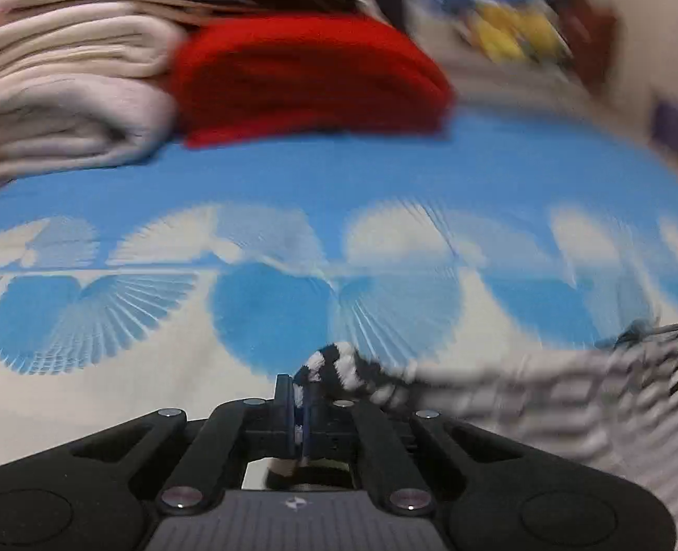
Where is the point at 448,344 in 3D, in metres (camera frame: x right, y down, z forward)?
(0.096, 0.059, 0.327)

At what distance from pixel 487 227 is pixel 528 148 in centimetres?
40.9

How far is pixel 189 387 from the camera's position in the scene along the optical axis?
279mm

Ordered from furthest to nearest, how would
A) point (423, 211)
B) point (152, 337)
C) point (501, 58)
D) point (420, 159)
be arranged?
point (501, 58) → point (420, 159) → point (423, 211) → point (152, 337)

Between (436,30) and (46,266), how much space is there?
149.6cm

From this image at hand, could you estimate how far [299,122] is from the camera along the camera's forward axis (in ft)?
2.380

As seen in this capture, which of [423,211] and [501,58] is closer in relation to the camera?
[423,211]

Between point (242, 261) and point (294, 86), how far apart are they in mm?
426

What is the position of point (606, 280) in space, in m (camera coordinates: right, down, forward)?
(0.337, 0.002, 0.404)

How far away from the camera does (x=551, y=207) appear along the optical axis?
21.36 inches

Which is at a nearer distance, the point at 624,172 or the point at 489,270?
the point at 489,270

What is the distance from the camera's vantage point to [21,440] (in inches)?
8.48

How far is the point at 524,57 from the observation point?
1.123 metres

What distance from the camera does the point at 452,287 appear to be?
0.389 meters

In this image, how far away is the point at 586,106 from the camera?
1201 millimetres

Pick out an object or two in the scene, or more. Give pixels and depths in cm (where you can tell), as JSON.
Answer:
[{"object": "blue-and-white patterned bedspread", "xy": [256, 186], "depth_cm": 56.2}, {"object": "black-and-white striped garment", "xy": [543, 410]}, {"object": "folded red cloth", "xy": [309, 77], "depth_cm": 65.7}]

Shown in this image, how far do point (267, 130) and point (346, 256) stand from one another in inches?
16.77

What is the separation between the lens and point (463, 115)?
92.4 centimetres
